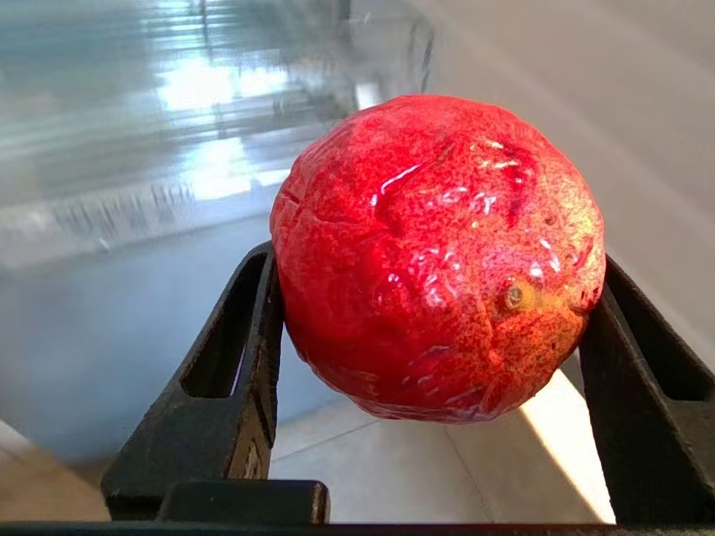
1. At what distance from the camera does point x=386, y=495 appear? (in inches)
42
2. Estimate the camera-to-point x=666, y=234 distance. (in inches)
9
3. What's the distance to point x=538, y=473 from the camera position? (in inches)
44
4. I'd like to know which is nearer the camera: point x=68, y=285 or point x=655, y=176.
point x=655, y=176
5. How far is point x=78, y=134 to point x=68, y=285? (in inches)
7
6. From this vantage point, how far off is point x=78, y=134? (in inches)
21
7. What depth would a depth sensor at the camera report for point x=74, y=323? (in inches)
25
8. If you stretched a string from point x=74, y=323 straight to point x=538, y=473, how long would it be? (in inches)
40
